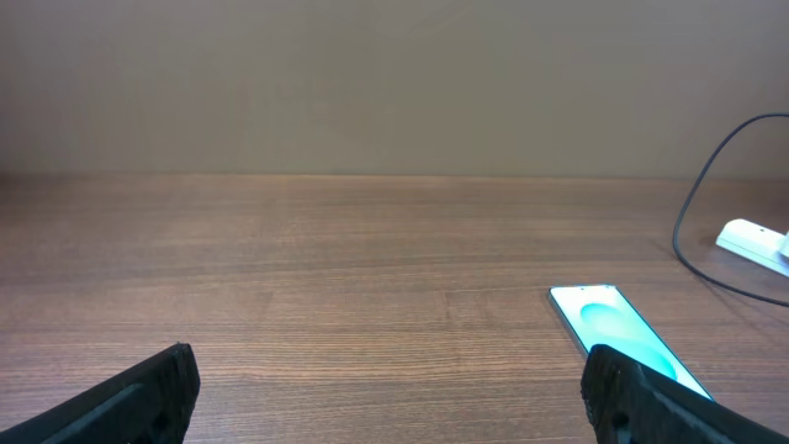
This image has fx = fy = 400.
The along-axis distance from the fingertips to the phone works out to 8 inches.
Compared with the jaws, the phone is off to the right.
